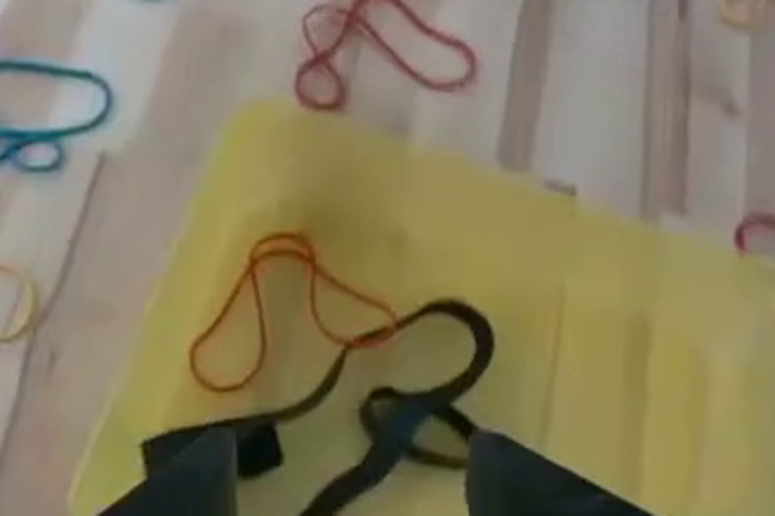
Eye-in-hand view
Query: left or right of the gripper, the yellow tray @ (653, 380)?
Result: right
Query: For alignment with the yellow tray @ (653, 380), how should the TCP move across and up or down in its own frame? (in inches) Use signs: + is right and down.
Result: [6.3, 3.4]
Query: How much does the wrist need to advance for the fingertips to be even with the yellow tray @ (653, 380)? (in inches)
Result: 8.9
